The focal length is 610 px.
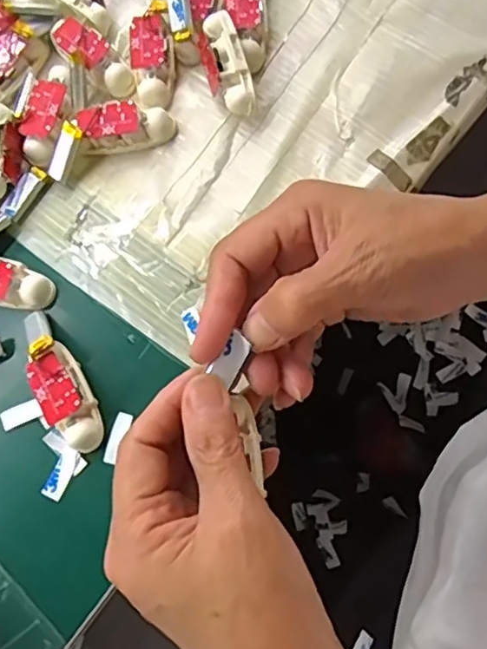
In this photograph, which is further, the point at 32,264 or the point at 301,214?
the point at 32,264

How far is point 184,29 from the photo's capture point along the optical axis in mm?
351

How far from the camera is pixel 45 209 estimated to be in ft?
1.200

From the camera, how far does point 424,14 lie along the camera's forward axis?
1.175 feet

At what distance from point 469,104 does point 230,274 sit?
0.198 meters

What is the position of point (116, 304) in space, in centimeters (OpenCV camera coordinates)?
(-7.2, -1.2, 34.9)

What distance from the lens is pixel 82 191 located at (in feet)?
1.197

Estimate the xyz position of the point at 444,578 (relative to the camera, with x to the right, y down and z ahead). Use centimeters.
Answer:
(12.5, 15.7, 38.2)

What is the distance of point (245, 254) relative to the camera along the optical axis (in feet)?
0.822

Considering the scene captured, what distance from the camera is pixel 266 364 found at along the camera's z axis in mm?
256

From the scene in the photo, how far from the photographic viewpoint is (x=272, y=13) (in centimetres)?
37.2

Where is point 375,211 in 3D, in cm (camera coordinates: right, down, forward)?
(5.4, -4.6, 24.4)

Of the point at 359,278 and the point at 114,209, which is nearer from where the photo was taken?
the point at 359,278

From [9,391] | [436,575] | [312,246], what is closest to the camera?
[312,246]

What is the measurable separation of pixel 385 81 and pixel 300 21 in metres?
0.067

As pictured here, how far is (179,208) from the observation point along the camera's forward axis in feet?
1.162

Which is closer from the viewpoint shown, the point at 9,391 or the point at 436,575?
the point at 9,391

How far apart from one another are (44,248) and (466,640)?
0.331m

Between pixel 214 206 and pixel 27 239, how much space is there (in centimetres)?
11.3

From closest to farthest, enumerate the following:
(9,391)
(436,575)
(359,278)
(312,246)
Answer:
(359,278), (312,246), (9,391), (436,575)

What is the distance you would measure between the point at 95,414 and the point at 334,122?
8.48 inches

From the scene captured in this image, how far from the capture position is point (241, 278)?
9.86 inches

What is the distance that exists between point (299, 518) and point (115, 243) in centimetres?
27.5
